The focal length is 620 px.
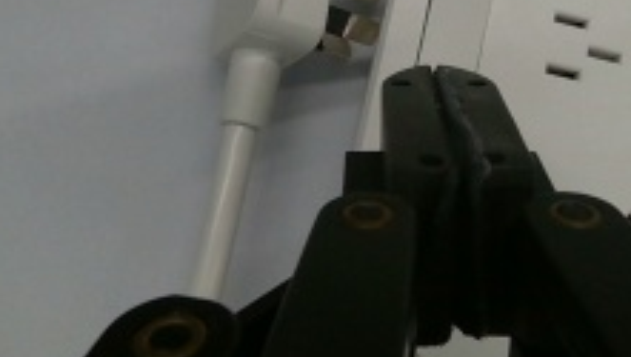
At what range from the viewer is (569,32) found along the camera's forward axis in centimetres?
13.6

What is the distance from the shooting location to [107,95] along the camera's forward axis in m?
0.16

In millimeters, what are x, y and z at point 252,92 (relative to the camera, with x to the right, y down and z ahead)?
(-13, -19, 135)

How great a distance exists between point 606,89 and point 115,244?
12.3cm

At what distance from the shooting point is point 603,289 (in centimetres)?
6.1

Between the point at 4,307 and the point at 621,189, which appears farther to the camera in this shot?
the point at 4,307

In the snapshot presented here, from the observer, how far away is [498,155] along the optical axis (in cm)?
7.8

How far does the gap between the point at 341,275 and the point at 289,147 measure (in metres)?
0.10

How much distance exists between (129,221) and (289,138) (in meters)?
0.04

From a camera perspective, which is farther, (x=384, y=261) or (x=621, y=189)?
(x=621, y=189)

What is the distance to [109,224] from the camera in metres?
0.16

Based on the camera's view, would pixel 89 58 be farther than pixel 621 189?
Yes

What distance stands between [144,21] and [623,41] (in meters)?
0.12

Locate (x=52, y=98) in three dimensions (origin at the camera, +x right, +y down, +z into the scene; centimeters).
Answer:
(-6.6, -2.1, 16.3)

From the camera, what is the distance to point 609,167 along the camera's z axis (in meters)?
0.13

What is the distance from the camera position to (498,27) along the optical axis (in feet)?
0.45

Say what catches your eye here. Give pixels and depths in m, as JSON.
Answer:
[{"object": "power strip", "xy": [601, 41], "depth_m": 0.135}]

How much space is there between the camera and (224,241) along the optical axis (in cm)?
13.5
